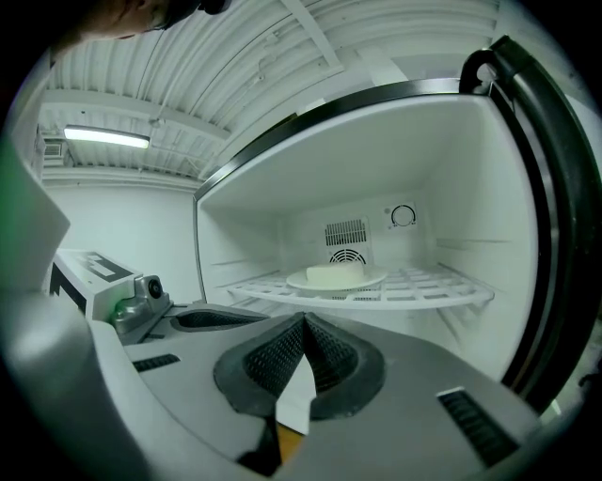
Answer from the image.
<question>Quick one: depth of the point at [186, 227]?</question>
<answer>around 284.7 centimetres</answer>
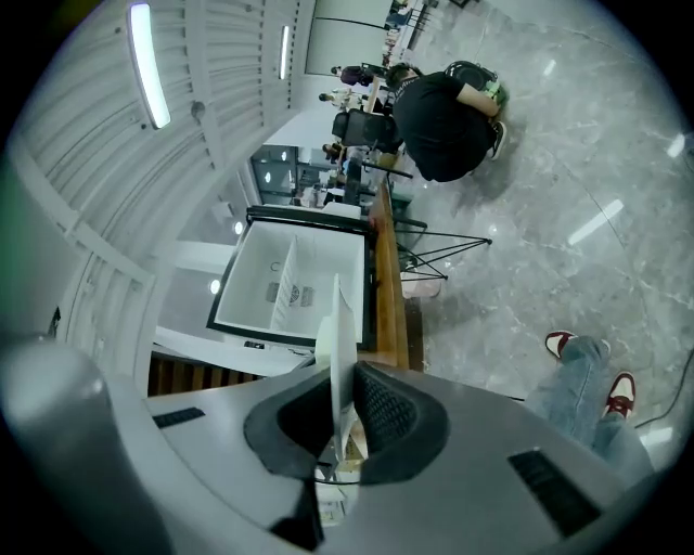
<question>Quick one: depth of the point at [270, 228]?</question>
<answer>around 62.1 centimetres</answer>
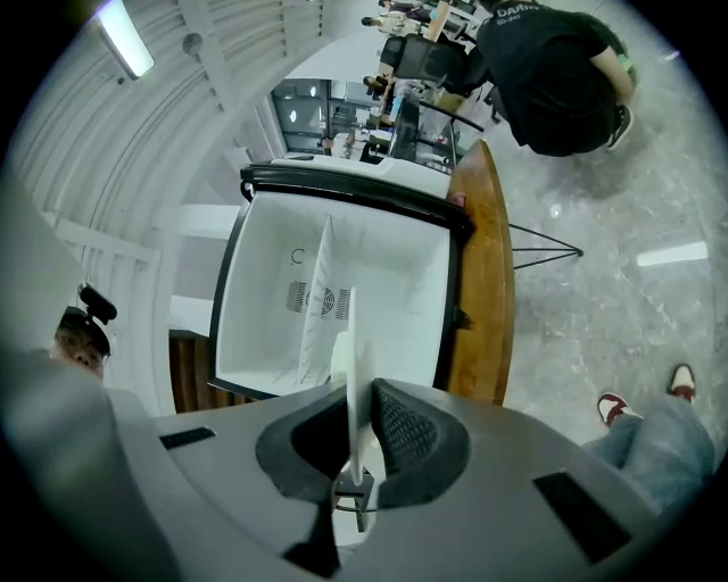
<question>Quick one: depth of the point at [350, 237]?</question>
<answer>around 43.7 centimetres</answer>
